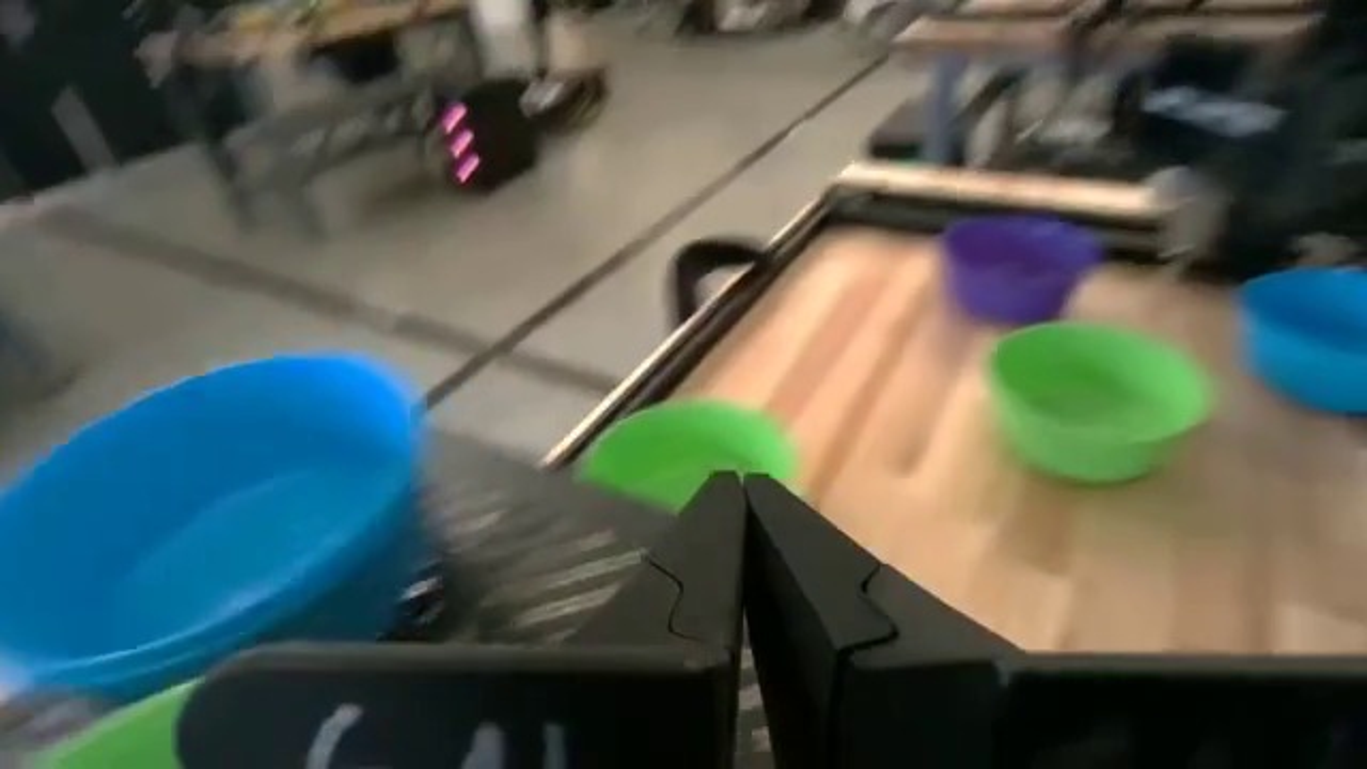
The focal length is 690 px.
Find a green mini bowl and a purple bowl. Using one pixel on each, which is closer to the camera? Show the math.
Green mini bowl: pixel (1098, 394), depth ≈ 47.1 cm
Purple bowl: pixel (1017, 257), depth ≈ 60.0 cm
Depths: 47.1 < 60.0
Answer: green mini bowl
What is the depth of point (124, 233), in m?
3.67
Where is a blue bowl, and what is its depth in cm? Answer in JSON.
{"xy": [1303, 302], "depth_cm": 48.8}
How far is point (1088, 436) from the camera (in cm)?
38.9
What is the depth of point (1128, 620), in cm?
34.2
